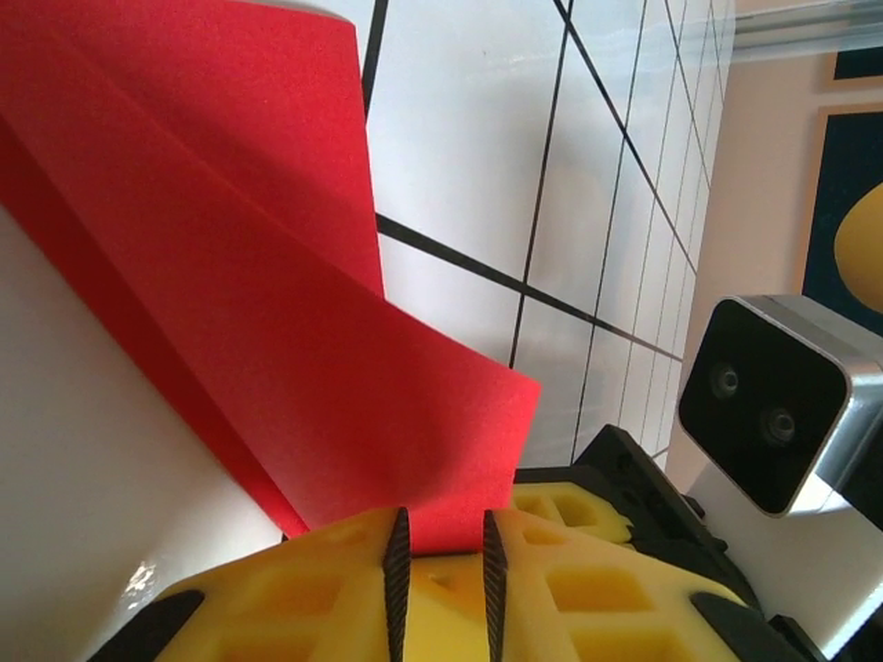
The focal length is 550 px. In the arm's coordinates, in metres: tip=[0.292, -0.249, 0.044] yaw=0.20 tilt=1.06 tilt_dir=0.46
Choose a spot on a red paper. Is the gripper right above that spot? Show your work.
Red paper: pixel (185, 155)
Where the gripper would land: (331, 494)
Error right in the image ~ -0.021 m
Error up in the image ~ 0.062 m
Image right, in the arm's axes = (cos(yaw), sin(yaw)) = (cos(0.20), sin(0.20)) = (0.980, 0.199)
Image up, in the arm's axes = (-sin(yaw), cos(yaw)) = (-0.199, 0.980)
Move = error right * image right + error up * image up = -0.021 * (0.980, 0.199) + 0.062 * (-0.199, 0.980) = (-0.033, 0.057) m
New position = tip + move = (0.292, -0.249) + (-0.033, 0.057) = (0.259, -0.192) m
Distance to move = sqrt((-0.033)**2 + 0.057**2) = 0.066 m
Lined up (within 0.02 m)? 0.066 >= 0.02, so no
